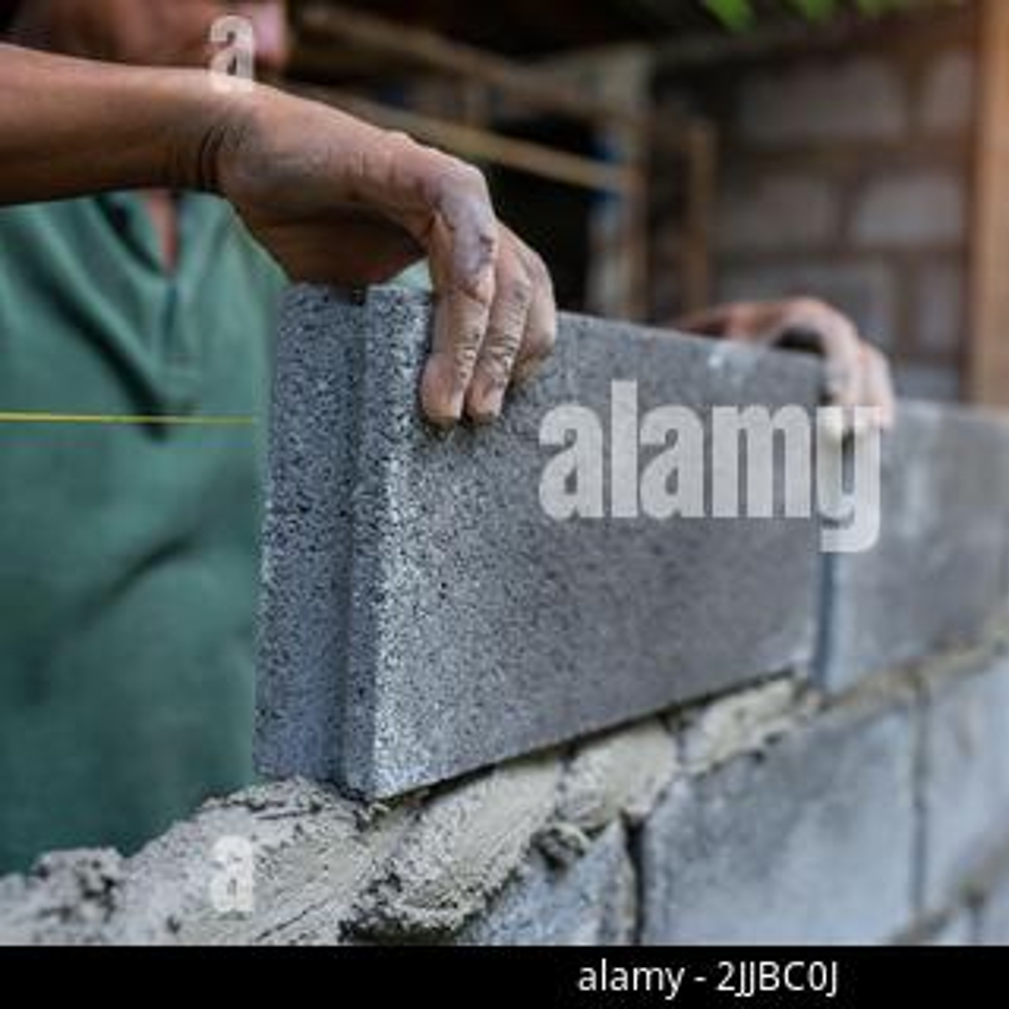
Give the depth of the cinder block @ (480, 559) relative to the camera. No need to be exact.
1200 millimetres
What's the z-distance of the spot at (316, 518) from the camera? No need to be exact.
1166 millimetres
How far from the camera would you say the spot at (411, 707) is? No need to be exact.
1169 millimetres
Is the spot at (433, 468) in front of the spot at (143, 723), as seen from the camera? (yes/no)
yes
Distance from the cinder block @ (480, 559) to the spot at (316, 518)? No need to be exact.
97 millimetres
